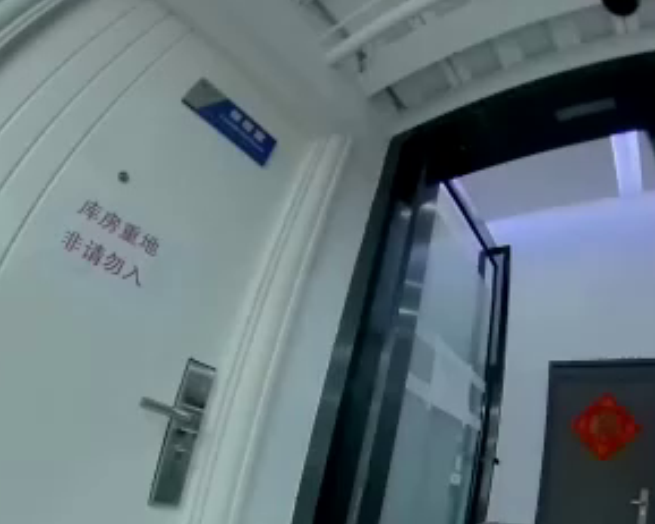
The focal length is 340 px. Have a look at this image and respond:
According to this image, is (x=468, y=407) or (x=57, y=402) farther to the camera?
(x=468, y=407)

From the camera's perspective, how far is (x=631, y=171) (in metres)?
3.59

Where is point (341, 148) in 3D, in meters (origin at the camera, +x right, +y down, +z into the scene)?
(0.044, -0.405, 1.274)

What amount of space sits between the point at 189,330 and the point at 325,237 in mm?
522

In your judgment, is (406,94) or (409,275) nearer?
(409,275)

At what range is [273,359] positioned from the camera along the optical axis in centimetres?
81.1

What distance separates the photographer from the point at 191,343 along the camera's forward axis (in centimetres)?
73.4

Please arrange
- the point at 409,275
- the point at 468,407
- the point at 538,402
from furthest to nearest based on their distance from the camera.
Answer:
1. the point at 538,402
2. the point at 468,407
3. the point at 409,275

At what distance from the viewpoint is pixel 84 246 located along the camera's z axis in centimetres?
63.9

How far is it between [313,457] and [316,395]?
0.17 meters

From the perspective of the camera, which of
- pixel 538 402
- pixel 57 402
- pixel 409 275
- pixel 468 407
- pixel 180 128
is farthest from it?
pixel 538 402

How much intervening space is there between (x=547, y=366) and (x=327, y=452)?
10.371 ft

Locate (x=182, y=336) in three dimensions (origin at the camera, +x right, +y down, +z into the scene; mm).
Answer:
(-322, 149, 724)

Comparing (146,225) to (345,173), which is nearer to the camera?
(146,225)

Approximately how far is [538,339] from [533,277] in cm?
84.7

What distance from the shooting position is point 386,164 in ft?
4.95

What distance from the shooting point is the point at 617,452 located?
6.686 feet

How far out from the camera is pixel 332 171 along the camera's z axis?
1.20 meters

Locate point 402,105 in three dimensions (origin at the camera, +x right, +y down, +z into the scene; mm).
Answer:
(352, -797, 1745)

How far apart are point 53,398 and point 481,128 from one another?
1.64 metres

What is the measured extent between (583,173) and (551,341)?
7.747 ft

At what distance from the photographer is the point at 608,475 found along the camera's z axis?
1.96 meters

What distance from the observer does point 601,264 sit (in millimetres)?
3324
